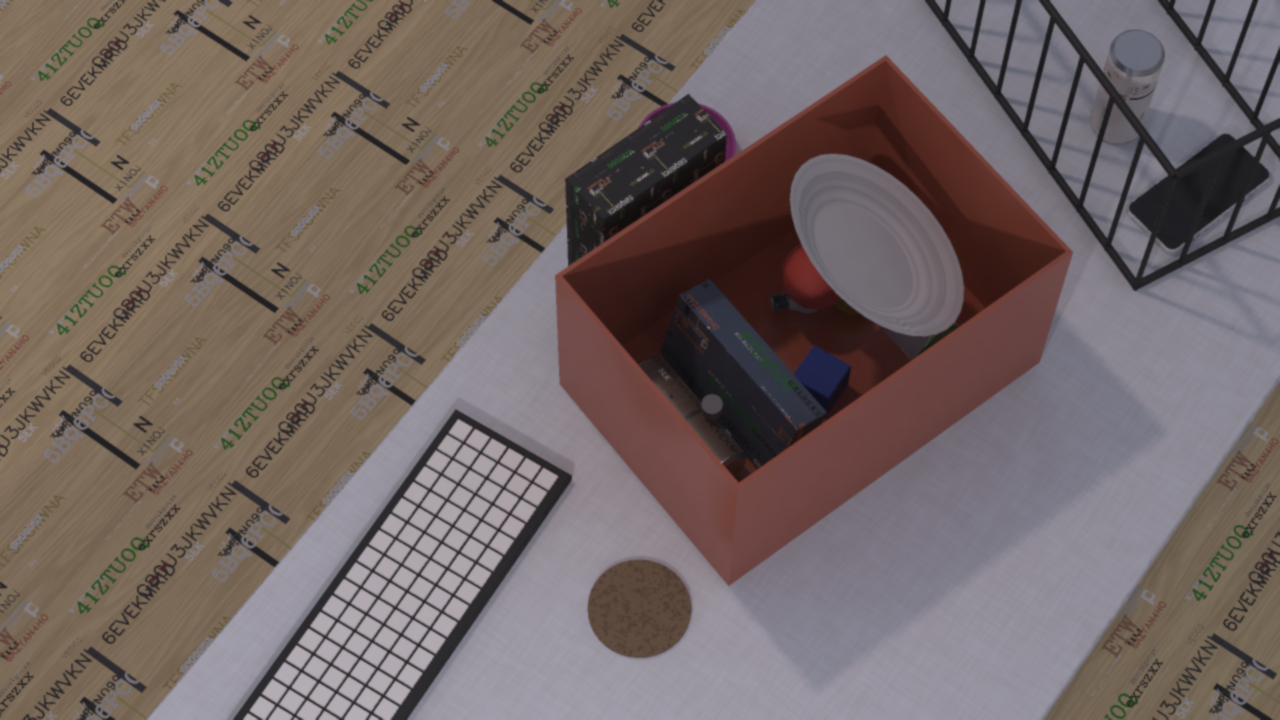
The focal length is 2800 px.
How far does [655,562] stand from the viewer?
2585mm

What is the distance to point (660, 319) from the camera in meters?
2.698

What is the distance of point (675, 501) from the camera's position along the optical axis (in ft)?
8.416

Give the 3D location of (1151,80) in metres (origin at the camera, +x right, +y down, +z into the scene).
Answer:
(0.491, -0.268, 2.690)

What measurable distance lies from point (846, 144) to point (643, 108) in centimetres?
88.7

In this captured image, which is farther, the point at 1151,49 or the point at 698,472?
the point at 1151,49

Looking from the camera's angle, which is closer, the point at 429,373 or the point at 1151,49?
the point at 1151,49

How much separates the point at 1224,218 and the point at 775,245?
44.4 centimetres

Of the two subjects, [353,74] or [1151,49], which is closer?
[1151,49]

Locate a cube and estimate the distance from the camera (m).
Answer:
(823, 377), 2.626 m

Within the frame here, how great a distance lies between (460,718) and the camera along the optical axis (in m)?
2.520

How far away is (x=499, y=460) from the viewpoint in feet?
8.591

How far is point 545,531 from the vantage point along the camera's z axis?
8.537 feet

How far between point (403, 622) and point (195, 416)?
86.6 centimetres

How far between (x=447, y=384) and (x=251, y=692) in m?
0.352

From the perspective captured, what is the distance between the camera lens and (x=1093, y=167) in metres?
2.680

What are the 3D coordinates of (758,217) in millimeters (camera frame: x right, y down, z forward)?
(113, -135, 2664)

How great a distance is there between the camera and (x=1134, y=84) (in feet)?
8.823

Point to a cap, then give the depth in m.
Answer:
(712, 407), 2.583 m
